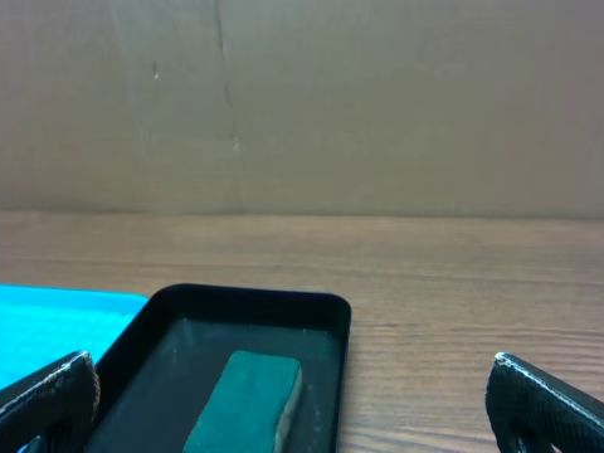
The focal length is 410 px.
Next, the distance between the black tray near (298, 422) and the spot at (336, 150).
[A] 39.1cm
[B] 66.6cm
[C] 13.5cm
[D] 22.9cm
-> A
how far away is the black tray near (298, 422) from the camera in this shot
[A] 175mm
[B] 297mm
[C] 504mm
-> B
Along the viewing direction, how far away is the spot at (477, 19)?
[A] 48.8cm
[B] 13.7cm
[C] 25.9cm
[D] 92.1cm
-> A
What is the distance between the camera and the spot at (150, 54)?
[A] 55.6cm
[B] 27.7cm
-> A
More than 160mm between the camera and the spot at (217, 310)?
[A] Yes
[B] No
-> A
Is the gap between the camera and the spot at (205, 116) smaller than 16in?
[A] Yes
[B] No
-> B
